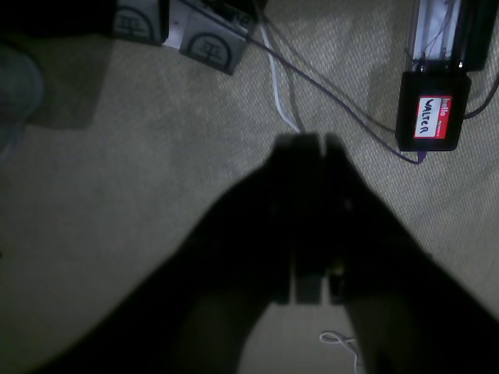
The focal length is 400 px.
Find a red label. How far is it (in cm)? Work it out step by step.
Position in the image: (433, 110)
Endpoints: (429, 137), (435, 97)
Size in the image = sqrt((435 - 429)**2 + (137 - 97)**2) = 40 px
True size ~ 6.9 cm
Distance from the camera = focal length * true size / size in the image = 400 * 6.9 / 40 = 69.0 cm
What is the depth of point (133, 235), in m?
0.927
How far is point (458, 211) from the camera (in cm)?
88.2
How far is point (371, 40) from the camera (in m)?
0.662
